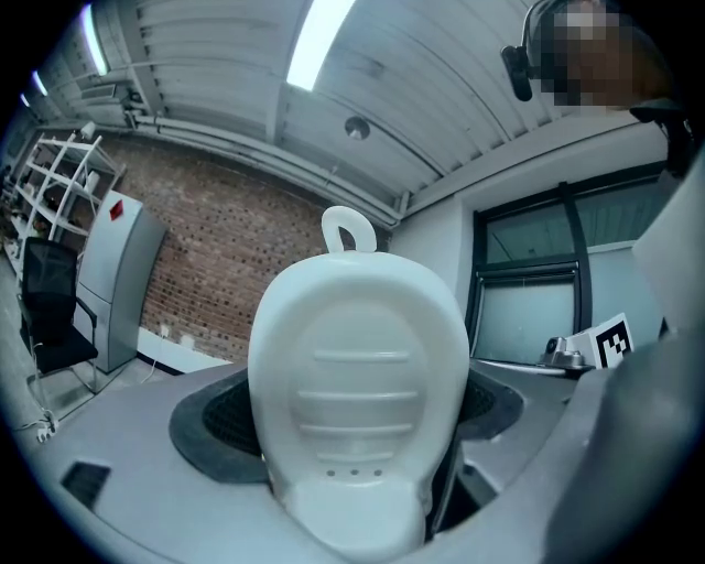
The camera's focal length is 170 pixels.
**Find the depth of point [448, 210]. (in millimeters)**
1527

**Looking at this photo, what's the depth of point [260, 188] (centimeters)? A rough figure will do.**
158

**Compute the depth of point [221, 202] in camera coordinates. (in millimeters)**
1390

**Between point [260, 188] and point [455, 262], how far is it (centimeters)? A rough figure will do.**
213

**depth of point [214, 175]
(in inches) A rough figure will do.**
52

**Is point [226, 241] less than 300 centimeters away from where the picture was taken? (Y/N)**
Y

